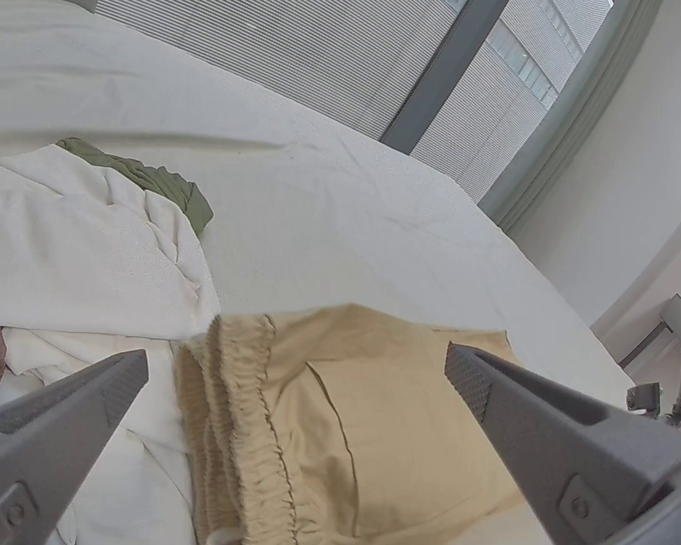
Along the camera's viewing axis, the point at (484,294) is 63.1 centimetres out.
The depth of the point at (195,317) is 20.7 centimetres.
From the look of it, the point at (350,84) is 117.7 centimetres from the camera.
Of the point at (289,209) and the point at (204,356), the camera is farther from the point at (289,209).
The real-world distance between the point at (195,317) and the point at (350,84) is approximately 126.1 centimetres.
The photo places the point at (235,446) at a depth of 13.6 centimetres.
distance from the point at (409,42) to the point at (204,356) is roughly 144.2 centimetres
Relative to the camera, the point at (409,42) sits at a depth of 113.4 centimetres.
